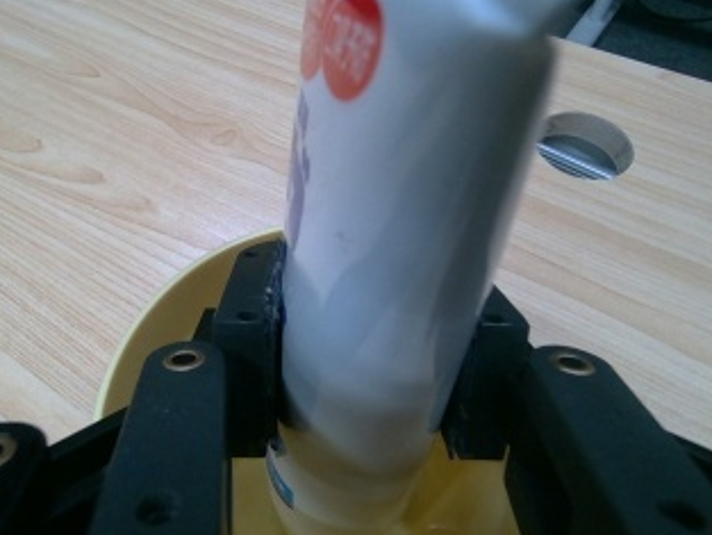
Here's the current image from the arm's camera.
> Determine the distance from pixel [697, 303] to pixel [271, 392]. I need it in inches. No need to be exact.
They're about 9 in apart.
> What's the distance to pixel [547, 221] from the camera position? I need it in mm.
It's roughly 246 mm from the lens.
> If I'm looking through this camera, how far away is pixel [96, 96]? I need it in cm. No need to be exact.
Roughly 29 cm from the viewpoint.
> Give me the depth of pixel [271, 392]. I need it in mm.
It's 78 mm away.
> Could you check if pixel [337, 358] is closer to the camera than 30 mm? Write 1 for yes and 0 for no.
0
